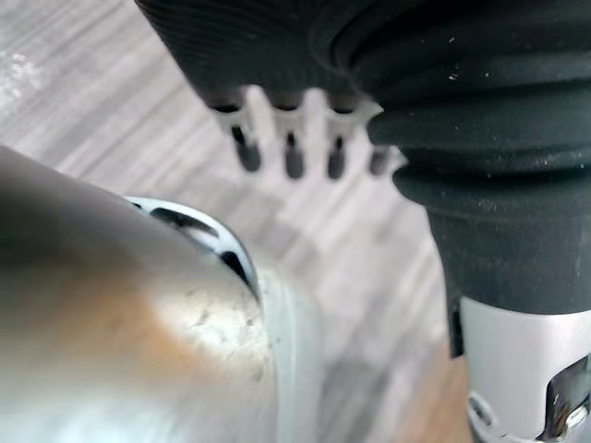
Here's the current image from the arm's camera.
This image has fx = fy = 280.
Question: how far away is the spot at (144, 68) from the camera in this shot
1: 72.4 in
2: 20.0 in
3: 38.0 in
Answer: 2

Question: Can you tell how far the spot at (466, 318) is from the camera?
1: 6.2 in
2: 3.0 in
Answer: 2

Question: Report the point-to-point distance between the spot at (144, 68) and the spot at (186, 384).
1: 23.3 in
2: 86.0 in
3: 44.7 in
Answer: 1

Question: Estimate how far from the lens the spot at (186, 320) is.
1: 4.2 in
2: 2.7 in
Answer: 1

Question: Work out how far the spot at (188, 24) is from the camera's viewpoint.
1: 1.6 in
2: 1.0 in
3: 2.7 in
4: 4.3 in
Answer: 3

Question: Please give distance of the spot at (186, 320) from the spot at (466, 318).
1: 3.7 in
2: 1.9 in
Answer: 1

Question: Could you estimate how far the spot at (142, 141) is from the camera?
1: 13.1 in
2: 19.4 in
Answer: 2

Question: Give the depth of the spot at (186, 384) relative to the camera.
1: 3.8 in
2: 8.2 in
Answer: 1

